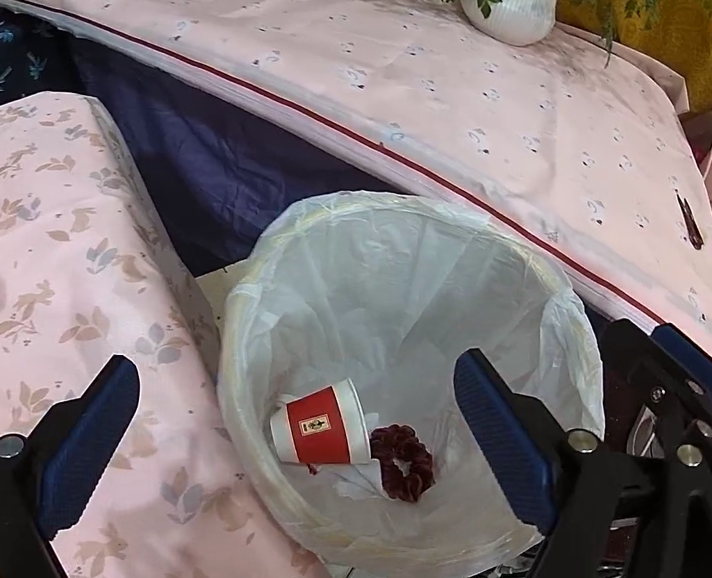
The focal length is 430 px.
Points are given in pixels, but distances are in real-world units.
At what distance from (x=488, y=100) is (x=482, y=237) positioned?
0.189 metres

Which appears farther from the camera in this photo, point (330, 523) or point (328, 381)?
point (328, 381)

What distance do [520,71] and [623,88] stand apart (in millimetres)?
285

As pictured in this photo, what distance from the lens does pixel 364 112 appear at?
12.89 inches

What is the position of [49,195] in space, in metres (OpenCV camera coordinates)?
(-0.221, -0.063, 0.247)

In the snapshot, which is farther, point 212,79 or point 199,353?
point 212,79

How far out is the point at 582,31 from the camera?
66.9 centimetres

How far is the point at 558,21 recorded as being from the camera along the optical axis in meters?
0.685

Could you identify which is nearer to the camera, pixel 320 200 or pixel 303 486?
pixel 320 200

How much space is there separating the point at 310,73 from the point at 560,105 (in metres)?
0.324

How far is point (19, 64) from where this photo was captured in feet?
1.589

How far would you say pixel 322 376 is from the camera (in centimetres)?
43.3

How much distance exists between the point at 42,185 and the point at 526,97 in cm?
50.7

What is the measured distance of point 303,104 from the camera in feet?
1.083

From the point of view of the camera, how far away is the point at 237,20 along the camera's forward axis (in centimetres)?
39.3

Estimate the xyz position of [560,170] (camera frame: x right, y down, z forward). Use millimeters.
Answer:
(196, -103, 359)

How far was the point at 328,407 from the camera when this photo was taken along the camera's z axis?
0.390 m

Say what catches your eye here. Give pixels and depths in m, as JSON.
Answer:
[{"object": "low table", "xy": [70, 340], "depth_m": 0.204}, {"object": "round bin", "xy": [431, 270], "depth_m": 0.357}, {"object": "red-banded paper cup", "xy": [327, 430], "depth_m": 0.385}, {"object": "dark red ruffled scrunchie", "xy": [401, 459], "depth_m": 0.416}]
